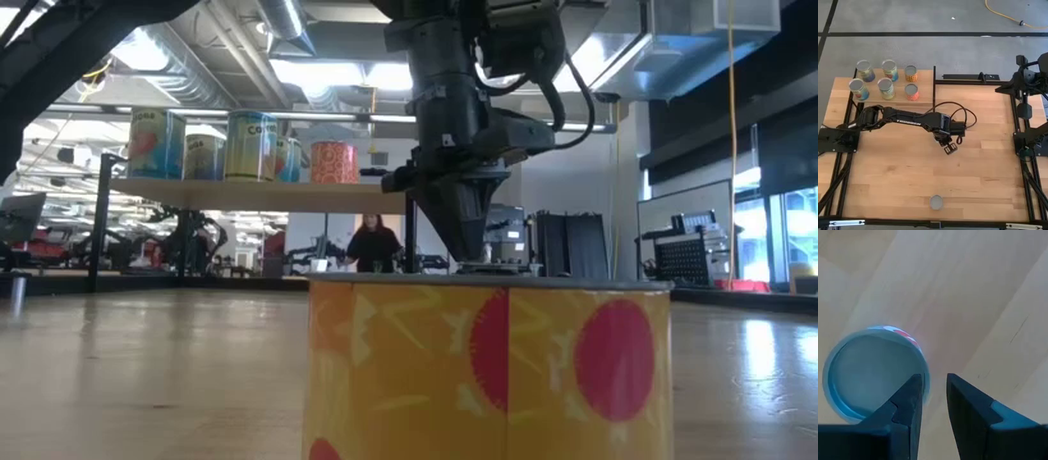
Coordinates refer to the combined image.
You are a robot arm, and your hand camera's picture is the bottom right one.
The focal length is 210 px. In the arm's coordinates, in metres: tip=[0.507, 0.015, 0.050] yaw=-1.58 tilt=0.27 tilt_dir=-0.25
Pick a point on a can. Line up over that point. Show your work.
Can: at (876, 383)
Going straight down, the gripper lands at: (922, 367)
Gap right in the image: about -0.032 m
Gap up in the image: about -0.006 m
Image right, in the arm's axes = (cos(yaw), sin(yaw)) = (cos(-1.58), sin(-1.58)) = (-0.009, -1.000)
Image up, in the arm's axes = (-sin(yaw), cos(yaw)) = (1.000, -0.009)
Move = gap right * image right + gap up * image up = -0.032 * (-0.009, -1.000) + (-0.006) * (1.000, -0.009) = (-0.006, 0.032) m
New position = tip + move = (0.507, 0.015) + (-0.006, 0.032) = (0.501, 0.047) m
Length of the move = sqrt((-0.006)^2 + 0.032^2) = 0.033 m
Already lined up (within 0.02 m)? 0.033 >= 0.02, so no
